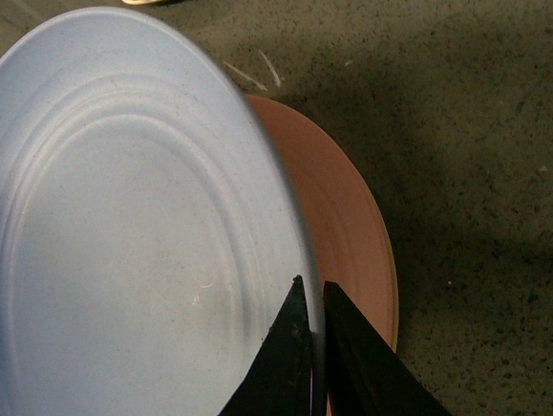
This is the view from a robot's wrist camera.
| point-to-point distance the blue plate at <113, 234>–the pink plate at <350, 234> | 97 mm |
| the pink plate at <350, 234> range from camera | 162 mm |
| the blue plate at <113, 234> camera range | 150 mm |
